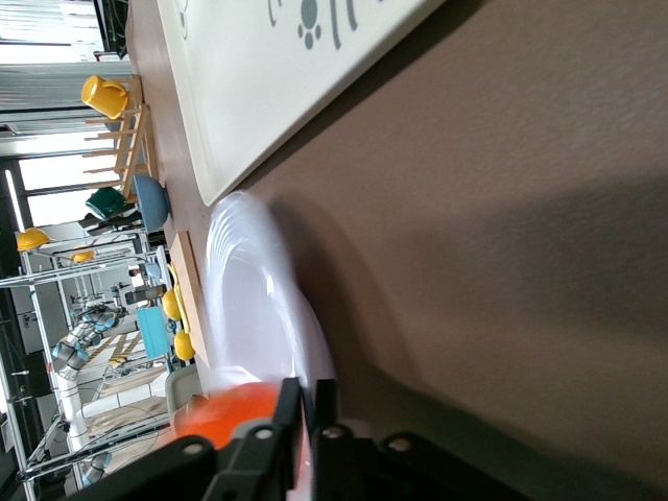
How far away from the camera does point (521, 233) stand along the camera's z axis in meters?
0.09

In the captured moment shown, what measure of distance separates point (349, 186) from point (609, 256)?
0.327 feet

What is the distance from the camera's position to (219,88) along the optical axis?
291 millimetres

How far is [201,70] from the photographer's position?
330 millimetres

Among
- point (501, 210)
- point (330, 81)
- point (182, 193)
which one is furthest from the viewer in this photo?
point (182, 193)

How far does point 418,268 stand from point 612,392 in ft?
0.20

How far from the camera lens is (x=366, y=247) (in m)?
0.16

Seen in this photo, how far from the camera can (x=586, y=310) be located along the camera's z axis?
8.3 cm

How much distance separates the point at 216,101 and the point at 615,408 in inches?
12.13

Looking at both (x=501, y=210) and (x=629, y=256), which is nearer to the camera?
(x=629, y=256)

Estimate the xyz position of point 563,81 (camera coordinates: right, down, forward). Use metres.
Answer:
(0.044, -0.033, 0.078)

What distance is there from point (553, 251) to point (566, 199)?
12 mm

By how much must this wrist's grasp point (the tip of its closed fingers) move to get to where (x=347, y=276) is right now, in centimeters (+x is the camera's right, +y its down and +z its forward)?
(1.5, -4.9, 1.5)

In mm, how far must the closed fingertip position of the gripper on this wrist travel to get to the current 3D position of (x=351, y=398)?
40

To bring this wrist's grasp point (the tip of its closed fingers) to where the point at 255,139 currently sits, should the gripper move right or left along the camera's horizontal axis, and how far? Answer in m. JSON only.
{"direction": "left", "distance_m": 0.038}

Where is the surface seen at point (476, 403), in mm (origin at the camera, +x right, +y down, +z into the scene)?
(41, 45, 119)

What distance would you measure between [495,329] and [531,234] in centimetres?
2.9

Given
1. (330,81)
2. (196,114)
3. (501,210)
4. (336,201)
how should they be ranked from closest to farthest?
1. (501,210)
2. (330,81)
3. (336,201)
4. (196,114)

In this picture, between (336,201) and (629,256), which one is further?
(336,201)

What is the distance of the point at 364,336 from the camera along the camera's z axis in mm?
174

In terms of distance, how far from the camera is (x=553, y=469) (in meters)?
0.10

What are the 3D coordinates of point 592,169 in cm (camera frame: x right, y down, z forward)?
(4.9, -1.6, 7.7)

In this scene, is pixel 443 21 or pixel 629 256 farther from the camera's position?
pixel 443 21

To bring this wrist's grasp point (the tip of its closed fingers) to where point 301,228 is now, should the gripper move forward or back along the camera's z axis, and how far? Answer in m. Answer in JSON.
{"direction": "forward", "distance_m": 0.051}

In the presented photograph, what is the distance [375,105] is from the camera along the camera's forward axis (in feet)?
0.44

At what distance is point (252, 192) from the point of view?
11.11 inches

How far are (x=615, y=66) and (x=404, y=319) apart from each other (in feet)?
0.32
